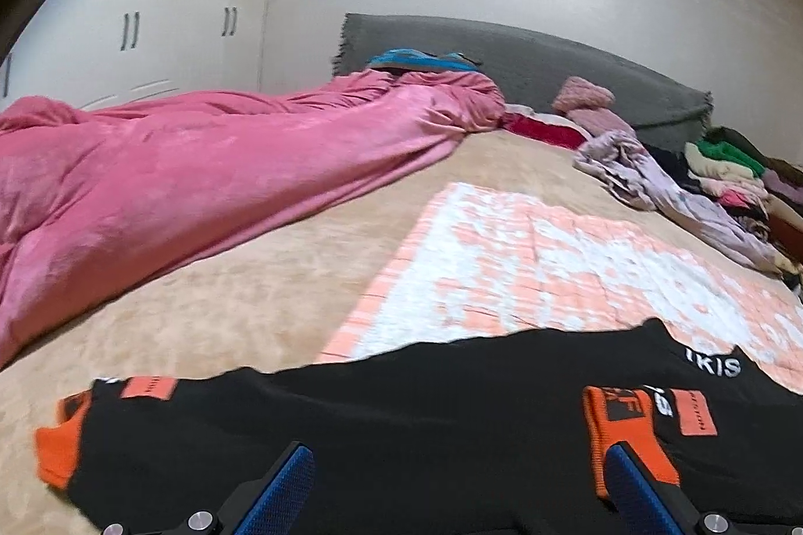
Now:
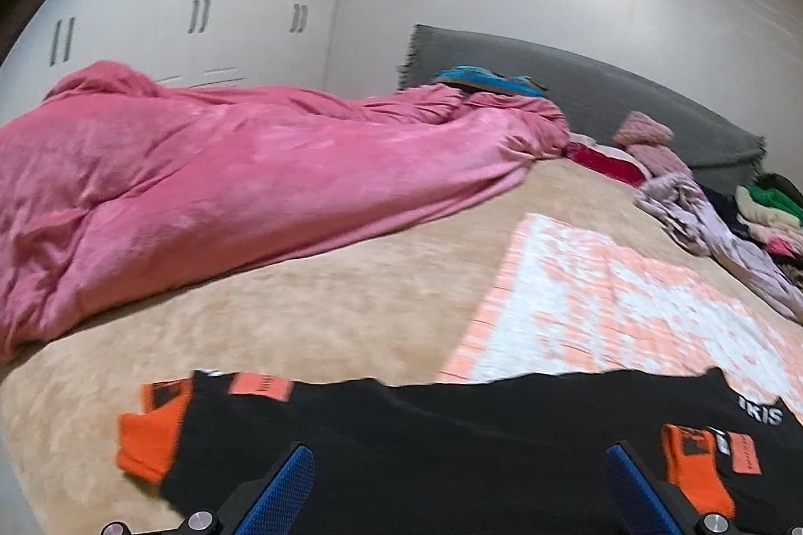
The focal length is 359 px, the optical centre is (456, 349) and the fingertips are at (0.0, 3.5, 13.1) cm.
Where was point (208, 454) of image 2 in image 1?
[102, 458]
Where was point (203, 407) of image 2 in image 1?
[98, 414]
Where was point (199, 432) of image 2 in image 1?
[95, 438]
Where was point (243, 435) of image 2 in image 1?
[128, 436]
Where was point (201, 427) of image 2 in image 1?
[97, 433]
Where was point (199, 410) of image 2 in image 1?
[96, 417]
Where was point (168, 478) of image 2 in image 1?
[71, 484]
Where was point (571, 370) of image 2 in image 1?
[469, 336]
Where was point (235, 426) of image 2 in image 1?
[125, 429]
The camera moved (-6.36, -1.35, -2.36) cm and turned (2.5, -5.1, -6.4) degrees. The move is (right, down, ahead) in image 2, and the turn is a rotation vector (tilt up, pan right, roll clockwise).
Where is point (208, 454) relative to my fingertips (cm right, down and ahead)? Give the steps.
Match in image 1: (102, 458)
Lens distortion: too large to triangulate
Depth by eye ≈ 16.4 cm
Right of the camera ≈ -14.3 cm
Down from the camera ≈ 6.1 cm
Offset = (right, down, depth) − fingertips = (-14.3, 6.1, 16.4) − (0.0, 3.5, 13.1) = (-14.3, 2.6, 3.3) cm
Would closing now pinch that exact spot? no
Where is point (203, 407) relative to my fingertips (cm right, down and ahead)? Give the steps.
Match in image 1: (98, 414)
Lens distortion: too large to triangulate
Depth by eye ≈ 18.1 cm
Right of the camera ≈ -15.8 cm
Down from the camera ≈ 3.7 cm
Offset = (right, down, depth) − fingertips = (-15.8, 3.7, 18.1) − (0.0, 3.5, 13.1) = (-15.8, 0.2, 5.0) cm
Would closing now pinch that exact spot? no
